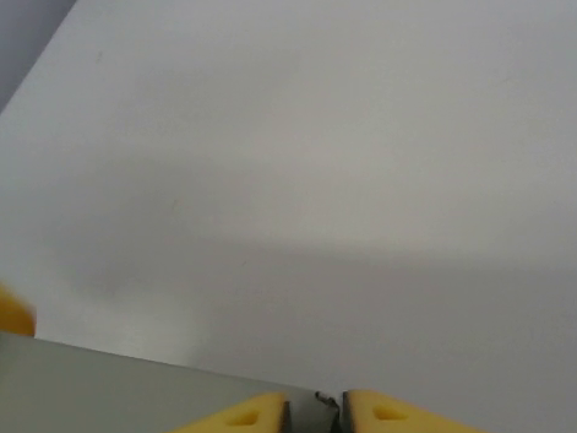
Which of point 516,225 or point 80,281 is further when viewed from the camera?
point 80,281

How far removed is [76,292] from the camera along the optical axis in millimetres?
339

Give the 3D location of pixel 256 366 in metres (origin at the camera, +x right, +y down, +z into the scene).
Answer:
(-0.015, 0.072, 0.230)

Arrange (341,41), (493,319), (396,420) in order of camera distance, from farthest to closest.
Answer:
(341,41)
(493,319)
(396,420)

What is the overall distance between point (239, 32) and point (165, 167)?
130 mm

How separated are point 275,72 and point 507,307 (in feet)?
0.755

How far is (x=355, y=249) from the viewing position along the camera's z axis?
0.233 m

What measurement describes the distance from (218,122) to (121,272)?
0.124 meters

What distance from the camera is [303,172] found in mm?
278

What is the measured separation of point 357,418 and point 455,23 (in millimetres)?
257

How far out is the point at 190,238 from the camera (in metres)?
0.302

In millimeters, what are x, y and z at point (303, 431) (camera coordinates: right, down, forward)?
(3, 40, 88)

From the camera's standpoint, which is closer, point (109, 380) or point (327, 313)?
point (109, 380)

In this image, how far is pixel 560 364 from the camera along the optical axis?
0.533ft

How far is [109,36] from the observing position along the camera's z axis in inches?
21.30

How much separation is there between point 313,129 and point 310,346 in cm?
13.3

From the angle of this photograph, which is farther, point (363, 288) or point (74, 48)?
point (74, 48)

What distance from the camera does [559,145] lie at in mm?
203

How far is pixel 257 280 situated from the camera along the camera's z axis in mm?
256

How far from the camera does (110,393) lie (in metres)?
0.123

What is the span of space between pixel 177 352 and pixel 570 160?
8.48 inches

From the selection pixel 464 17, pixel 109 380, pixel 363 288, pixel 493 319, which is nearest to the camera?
pixel 109 380

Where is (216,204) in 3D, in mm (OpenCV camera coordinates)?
(-45, -8, 305)
